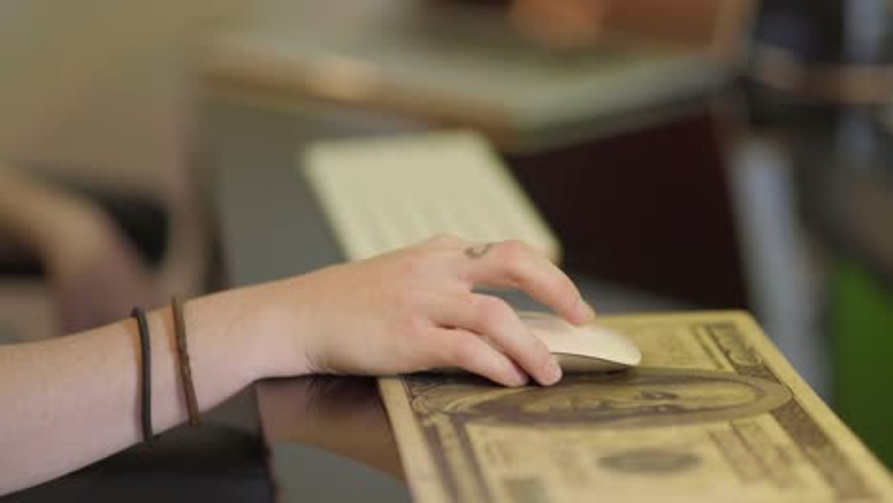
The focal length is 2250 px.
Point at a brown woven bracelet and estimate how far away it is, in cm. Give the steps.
Pixel: (186, 364)
Endpoints: (174, 298), (195, 425)
Size in pixels = √((195 - 174)² + (425 - 298)²) = 129 px
True size ≈ 6.4 cm
Distance from the camera = focal length · true size / size in pixels = 2250 · 6.4 / 129 = 111.6 cm
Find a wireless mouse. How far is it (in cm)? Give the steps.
Pixel: (582, 343)
Endpoints: (518, 313), (638, 362)
Size in pixels = √((638 - 518)² + (362 - 313)²) = 130 px
True size ≈ 6.5 cm
Distance from the camera = focal length · true size / size in pixels = 2250 · 6.5 / 130 = 112.5 cm
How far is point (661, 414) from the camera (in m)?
1.062
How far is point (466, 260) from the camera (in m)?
1.128
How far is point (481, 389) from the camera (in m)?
1.096
